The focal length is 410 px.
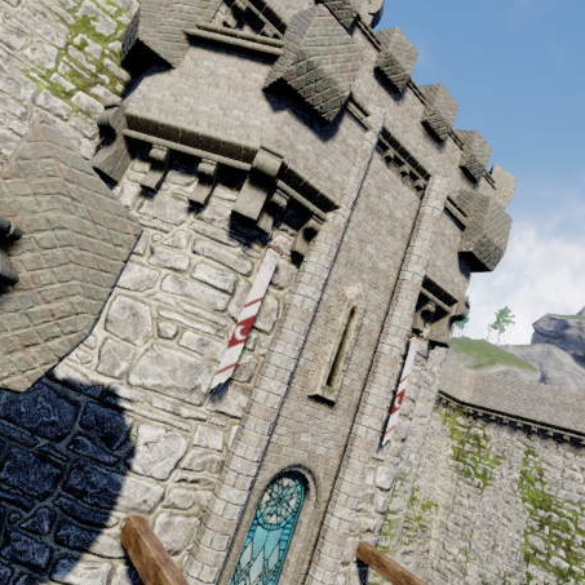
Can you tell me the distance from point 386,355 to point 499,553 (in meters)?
25.7

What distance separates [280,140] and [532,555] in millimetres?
29675

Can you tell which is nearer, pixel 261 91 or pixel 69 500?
pixel 69 500

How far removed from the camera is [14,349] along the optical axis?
12.2 ft

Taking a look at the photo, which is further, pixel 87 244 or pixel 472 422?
pixel 472 422

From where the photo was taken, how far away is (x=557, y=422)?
26827mm

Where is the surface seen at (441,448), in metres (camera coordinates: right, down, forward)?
(11.51, 11.87, 31.69)

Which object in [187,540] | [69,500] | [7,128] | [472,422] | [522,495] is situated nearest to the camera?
[69,500]

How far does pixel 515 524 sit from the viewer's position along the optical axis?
88.2ft

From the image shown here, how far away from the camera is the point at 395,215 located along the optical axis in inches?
415

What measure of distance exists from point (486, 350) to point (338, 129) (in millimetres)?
78278

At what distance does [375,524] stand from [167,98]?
429 inches

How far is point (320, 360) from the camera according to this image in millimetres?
9149

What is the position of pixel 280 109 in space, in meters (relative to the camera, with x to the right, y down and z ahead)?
(-0.20, -3.63, 7.97)

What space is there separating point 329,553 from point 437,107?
15235 millimetres

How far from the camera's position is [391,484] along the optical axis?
11.0m

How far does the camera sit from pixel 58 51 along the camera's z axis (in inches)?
358

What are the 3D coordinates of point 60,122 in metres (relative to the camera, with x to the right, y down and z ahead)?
(-5.04, -3.76, 9.19)

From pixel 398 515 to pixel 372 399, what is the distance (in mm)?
9228

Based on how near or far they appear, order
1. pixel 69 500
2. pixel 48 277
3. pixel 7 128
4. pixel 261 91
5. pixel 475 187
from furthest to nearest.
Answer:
pixel 475 187
pixel 7 128
pixel 261 91
pixel 69 500
pixel 48 277

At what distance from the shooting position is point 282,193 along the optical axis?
26.5 ft

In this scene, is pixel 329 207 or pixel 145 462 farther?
pixel 329 207

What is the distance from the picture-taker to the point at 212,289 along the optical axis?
779cm
